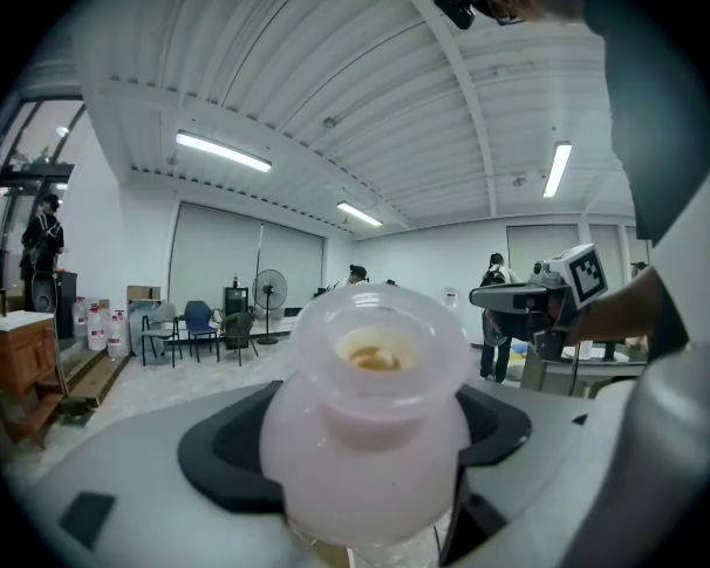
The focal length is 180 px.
- direct distance point (332, 198)–point (223, 272) (m): 2.59
- point (332, 198) z-depth (m): 3.29
- depth to point (223, 272) (m): 3.02
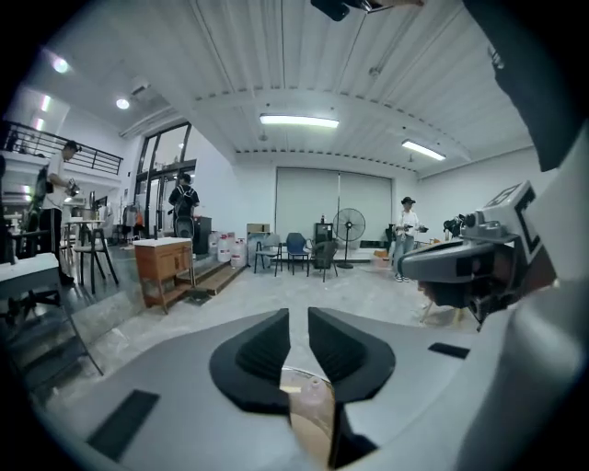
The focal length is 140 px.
- direct distance point (397, 129)–point (259, 109) (m): 2.44
- point (397, 129) z-depth (m): 1.84
- depth to the ceiling strip lights at (299, 120) (m): 1.71
